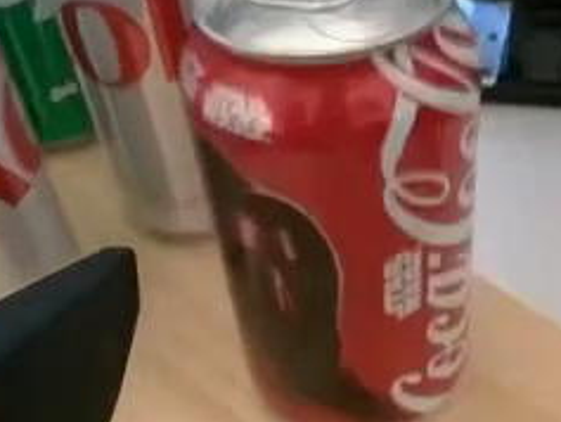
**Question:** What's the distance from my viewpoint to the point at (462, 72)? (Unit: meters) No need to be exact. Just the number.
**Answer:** 0.16

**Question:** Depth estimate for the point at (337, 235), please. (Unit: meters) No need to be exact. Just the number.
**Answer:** 0.17

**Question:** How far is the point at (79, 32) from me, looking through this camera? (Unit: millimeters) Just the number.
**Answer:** 230

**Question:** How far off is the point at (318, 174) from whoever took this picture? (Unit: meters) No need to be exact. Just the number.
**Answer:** 0.15

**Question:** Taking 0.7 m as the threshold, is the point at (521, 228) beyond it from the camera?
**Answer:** No.

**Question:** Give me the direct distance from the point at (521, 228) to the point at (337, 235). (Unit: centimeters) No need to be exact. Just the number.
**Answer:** 33

